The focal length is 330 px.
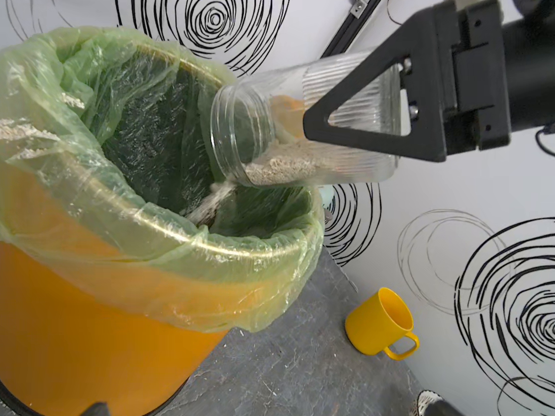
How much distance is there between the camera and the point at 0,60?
0.161 metres

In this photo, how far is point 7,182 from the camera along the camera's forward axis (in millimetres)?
164

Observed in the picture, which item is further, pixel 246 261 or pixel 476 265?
pixel 476 265

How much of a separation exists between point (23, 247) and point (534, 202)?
70.9 centimetres

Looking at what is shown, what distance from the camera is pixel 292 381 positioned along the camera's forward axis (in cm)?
47.9

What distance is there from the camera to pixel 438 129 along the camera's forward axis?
164 millimetres

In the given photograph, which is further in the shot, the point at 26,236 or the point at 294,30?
the point at 294,30

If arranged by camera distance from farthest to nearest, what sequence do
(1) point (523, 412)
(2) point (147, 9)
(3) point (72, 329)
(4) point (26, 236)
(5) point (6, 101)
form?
(1) point (523, 412)
(2) point (147, 9)
(3) point (72, 329)
(4) point (26, 236)
(5) point (6, 101)

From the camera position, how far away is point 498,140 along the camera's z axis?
0.551ft

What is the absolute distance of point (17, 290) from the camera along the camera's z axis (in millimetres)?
223

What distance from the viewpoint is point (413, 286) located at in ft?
2.343

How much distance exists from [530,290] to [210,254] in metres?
0.645

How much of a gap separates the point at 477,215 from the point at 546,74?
0.529 meters

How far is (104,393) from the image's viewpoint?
0.266 metres

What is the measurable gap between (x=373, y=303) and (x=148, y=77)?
478 millimetres

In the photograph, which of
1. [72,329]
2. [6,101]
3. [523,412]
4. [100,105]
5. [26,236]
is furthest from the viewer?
[523,412]

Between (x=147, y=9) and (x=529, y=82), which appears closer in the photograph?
(x=529, y=82)

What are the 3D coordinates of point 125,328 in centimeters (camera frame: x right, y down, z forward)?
(-10.0, 7.4, 21.3)

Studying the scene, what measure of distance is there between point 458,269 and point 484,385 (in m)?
0.212

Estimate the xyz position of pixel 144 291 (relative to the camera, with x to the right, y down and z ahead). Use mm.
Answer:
(-76, 45, 186)

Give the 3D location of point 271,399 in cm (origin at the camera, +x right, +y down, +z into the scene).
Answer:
(-0.9, 24.4, 44.1)

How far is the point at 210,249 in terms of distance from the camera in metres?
0.175

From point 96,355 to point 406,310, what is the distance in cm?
52.9
